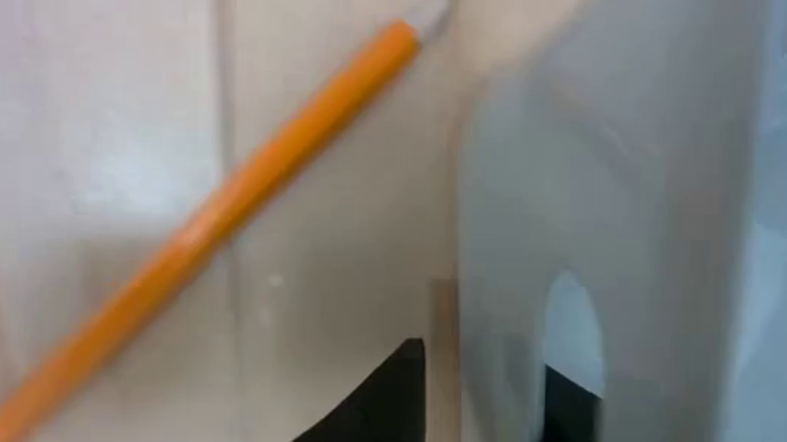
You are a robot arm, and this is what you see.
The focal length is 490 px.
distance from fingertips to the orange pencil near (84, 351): 8 cm
